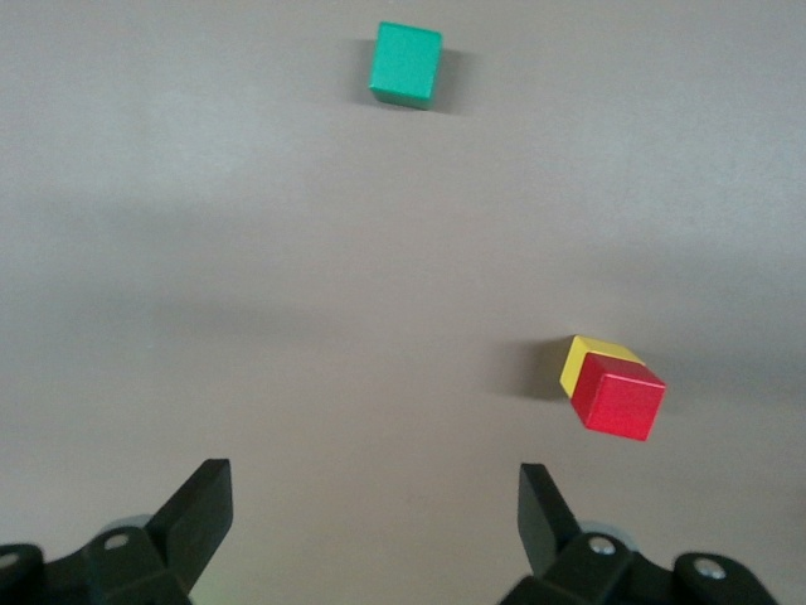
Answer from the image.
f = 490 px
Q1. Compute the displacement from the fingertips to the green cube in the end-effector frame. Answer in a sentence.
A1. The end effector reaches the green cube with its fingertips after moving 0.4 in to the right, 9.4 in up and 9.0 in forward.

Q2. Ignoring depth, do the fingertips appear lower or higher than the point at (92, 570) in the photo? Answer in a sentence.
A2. In the photo, the fingertips appear higher than the point at (92, 570).

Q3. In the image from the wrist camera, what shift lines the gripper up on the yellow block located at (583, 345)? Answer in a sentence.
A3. The horizontal and vertical correction to target the yellow block located at (583, 345) is 6.6 in to the right and 0.2 in up.

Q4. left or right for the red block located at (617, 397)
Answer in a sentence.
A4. Relative to my fingers, the red block located at (617, 397) is on my right.

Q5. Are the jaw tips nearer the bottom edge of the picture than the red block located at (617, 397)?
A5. Yes.

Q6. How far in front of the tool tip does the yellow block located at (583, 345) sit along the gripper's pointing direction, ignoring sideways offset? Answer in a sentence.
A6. Only counting the approach direction, the yellow block located at (583, 345) is forward of the fingertip plane by 10.7 in.

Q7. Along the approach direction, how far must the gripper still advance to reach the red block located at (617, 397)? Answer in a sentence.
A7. Counting only the direction the gripper points, the red block located at (617, 397) is ahead of the jaw tips by 8.0 in.

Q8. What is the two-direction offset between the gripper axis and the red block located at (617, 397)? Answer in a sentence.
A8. The sideways and vertical offset from the gripper's axis to the red block located at (617, 397) is 6.7 in to the right and 0.9 in down.

